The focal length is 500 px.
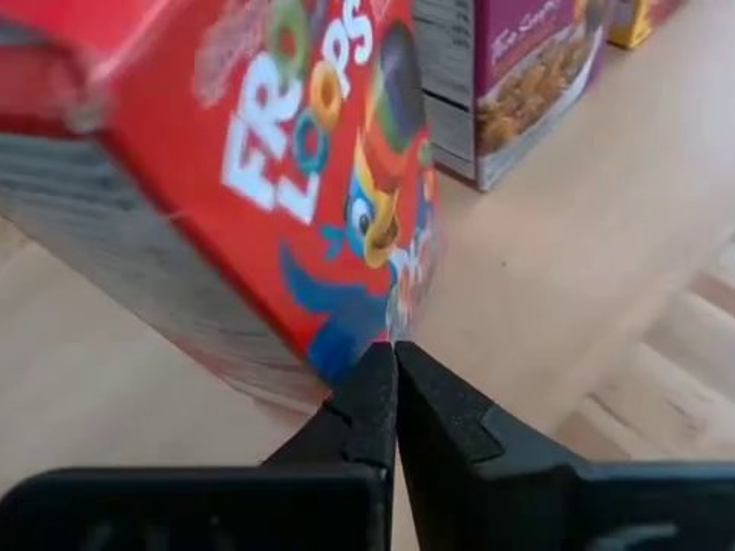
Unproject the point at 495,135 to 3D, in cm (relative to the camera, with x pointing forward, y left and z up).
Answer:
(15.6, -4.0, 4.3)

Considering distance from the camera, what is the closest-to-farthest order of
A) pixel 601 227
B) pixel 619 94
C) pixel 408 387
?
pixel 408 387
pixel 601 227
pixel 619 94

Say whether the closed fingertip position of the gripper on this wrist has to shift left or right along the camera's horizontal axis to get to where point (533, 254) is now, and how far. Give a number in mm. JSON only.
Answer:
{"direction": "right", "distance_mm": 46}

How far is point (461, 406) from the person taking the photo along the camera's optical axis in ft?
0.246

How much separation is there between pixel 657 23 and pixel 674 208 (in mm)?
88

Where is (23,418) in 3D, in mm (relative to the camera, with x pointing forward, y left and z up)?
(165, 118, -49)

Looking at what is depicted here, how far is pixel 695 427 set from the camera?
0.841 feet

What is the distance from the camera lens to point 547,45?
5.81 inches

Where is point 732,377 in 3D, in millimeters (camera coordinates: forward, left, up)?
(265, -191, -53)

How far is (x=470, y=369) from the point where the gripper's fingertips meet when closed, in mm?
43

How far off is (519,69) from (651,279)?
2.84 inches

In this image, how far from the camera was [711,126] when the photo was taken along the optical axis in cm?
17.2

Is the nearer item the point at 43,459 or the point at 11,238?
the point at 43,459

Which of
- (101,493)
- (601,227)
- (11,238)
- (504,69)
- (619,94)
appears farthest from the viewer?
(11,238)

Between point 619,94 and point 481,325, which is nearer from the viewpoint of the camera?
point 481,325

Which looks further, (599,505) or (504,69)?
(504,69)

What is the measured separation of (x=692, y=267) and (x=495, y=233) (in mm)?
57

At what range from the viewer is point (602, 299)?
0.148 m

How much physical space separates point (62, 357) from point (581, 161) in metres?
0.197

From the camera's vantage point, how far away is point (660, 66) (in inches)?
7.47

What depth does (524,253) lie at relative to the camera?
0.527 ft

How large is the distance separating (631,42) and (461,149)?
0.091 m

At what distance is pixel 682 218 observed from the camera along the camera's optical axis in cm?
15.6

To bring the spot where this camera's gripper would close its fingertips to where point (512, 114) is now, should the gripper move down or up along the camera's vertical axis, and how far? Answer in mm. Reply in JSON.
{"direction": "up", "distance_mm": 69}

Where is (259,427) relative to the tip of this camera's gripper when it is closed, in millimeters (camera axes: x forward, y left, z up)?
(38, 39, -27)

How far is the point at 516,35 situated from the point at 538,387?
0.095 m

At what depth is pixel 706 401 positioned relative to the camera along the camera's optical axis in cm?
26.2
